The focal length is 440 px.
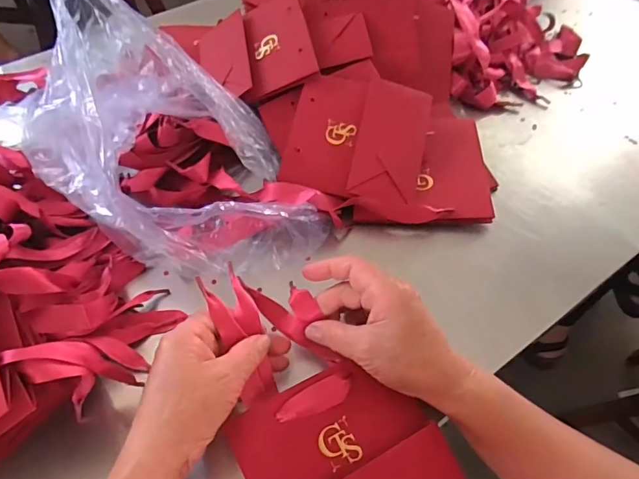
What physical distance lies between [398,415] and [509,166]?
323mm

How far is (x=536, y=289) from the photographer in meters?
0.42

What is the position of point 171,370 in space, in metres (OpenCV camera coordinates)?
(-0.095, 0.085, 0.277)

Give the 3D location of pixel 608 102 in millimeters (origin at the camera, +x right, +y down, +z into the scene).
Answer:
(373, -174, 592)

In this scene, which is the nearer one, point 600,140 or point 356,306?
point 356,306

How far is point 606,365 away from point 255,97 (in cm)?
128.3

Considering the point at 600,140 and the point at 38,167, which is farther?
the point at 600,140

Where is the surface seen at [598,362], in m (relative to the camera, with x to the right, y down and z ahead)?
(0.803, 0.356, 1.279)

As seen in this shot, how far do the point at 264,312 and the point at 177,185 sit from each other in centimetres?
20.7

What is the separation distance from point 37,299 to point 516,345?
395mm

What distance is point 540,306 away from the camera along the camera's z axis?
0.41m

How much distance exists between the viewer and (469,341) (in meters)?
0.40

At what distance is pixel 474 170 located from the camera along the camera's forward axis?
1.596 ft

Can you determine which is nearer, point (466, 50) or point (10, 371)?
point (10, 371)

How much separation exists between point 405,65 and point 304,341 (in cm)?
35.7

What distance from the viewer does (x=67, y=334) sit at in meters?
0.34

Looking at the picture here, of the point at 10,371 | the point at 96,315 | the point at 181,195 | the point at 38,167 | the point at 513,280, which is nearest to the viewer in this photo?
the point at 10,371

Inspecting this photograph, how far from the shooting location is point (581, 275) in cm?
42.1

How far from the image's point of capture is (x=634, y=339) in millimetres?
1226

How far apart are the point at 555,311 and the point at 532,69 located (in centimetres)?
36.8

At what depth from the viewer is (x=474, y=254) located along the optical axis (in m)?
0.45

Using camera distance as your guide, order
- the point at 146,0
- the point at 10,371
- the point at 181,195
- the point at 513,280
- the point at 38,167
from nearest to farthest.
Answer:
the point at 10,371
the point at 38,167
the point at 513,280
the point at 181,195
the point at 146,0

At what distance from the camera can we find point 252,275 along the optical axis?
416 mm
